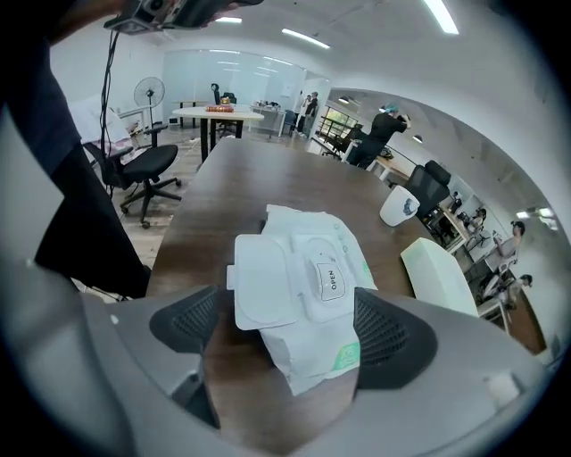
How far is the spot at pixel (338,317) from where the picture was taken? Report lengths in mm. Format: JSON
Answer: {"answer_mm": 107}
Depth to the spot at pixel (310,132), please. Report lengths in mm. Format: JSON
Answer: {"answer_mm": 4672}
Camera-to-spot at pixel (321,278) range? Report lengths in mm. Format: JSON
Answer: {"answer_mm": 126}
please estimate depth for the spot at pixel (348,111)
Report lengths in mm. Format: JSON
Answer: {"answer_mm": 3896}
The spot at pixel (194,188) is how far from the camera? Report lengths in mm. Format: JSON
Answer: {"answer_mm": 216}
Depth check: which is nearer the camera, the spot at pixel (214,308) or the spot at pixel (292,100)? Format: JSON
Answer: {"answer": "spot at pixel (214,308)"}
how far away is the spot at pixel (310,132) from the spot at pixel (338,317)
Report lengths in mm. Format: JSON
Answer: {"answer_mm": 5935}
